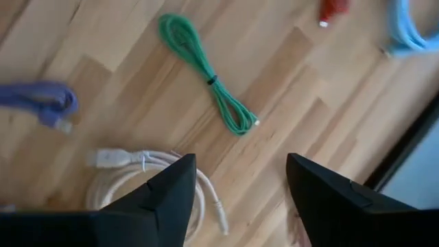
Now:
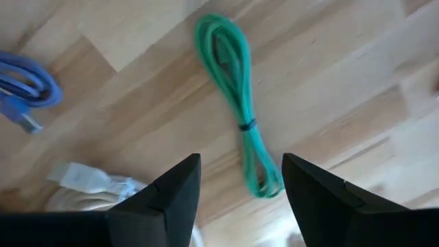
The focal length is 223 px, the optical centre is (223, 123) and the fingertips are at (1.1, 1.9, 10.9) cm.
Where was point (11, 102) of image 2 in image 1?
[48, 115]
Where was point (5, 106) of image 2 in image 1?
[45, 119]
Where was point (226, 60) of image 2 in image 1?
[184, 40]
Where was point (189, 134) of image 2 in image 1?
[176, 102]
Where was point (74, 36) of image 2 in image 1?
[78, 57]
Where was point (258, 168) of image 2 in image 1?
[232, 111]
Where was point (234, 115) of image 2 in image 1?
[202, 76]
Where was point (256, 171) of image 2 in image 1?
[231, 114]
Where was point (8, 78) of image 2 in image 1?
[42, 99]
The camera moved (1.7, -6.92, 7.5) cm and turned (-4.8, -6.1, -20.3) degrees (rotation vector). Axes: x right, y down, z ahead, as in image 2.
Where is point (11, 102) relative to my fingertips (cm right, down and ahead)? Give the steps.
Same point in image 1: (48, 115)
Lens distortion: small
Without the rotation = (48, 115) rotated by (4.8, 6.1, 20.3) degrees = (96, 45)
Parallax in x = 96 - 11 = 85 px
Pixels from centre = 96 - 223 = -127 px
Depth = (focal length * move right - pixels from centre * move ahead) / parallax = (223 * 1.7 - (-127) * 7.5) / 85 = (379.1 - (-952.5)) / 85 = 1331.6 / 85 = 15.7 cm
Right of the camera ~ -15.2 cm
Down from the camera ~ -1.5 cm
Offset = (right, down, depth) - fingertips = (-15.2, -1.5, 15.7) - (1.1, 1.9, 10.9) = (-16.3, -3.4, 4.8) cm
If I closed now, would that point be between the fingertips? no
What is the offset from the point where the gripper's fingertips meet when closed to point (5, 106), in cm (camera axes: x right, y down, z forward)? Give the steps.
Same point in image 1: (45, 119)
Lens distortion: small
Without the rotation = (45, 119) rotated by (4.8, 6.1, 20.3) degrees = (93, 47)
Parallax in x = 93 - 5 = 88 px
Pixels from centre = 93 - 223 = -130 px
Depth = (focal length * move right - pixels from centre * move ahead) / parallax = (223 * 1.7 - (-130) * 7.5) / 88 = (379.1 - (-975)) / 88 = 1354.1 / 88 = 15.4 cm
Right of the camera ~ -15.3 cm
Down from the camera ~ -1.2 cm
Offset = (right, down, depth) - fingertips = (-15.3, -1.2, 15.4) - (1.1, 1.9, 10.9) = (-16.4, -3.1, 4.5) cm
If I closed now, would that point be between the fingertips? no
